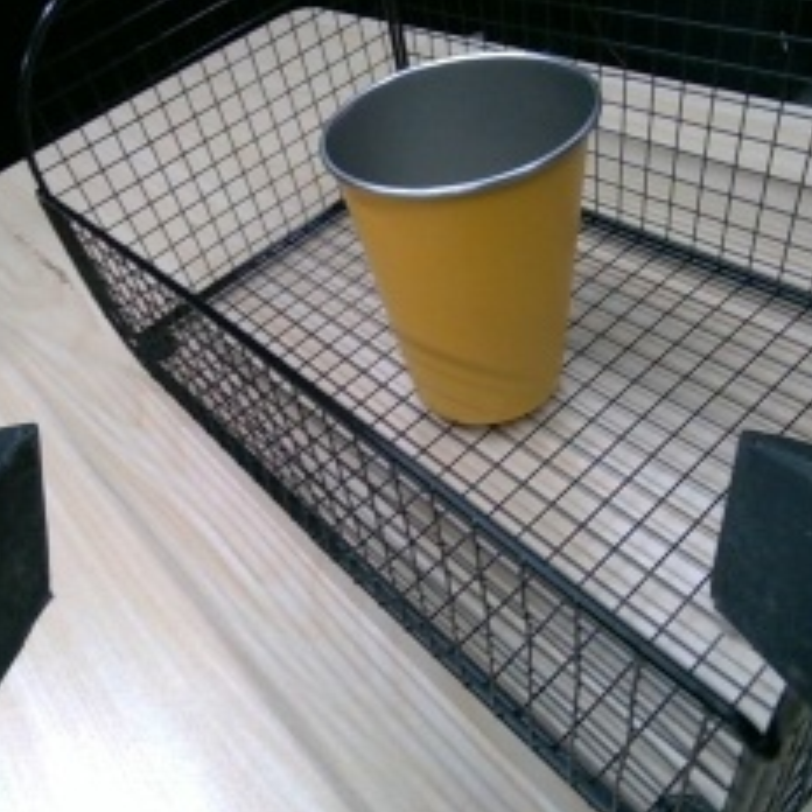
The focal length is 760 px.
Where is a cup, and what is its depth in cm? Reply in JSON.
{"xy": [474, 243], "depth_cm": 22.2}
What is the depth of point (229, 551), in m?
0.294
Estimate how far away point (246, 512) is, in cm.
30.5
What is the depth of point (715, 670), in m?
0.219
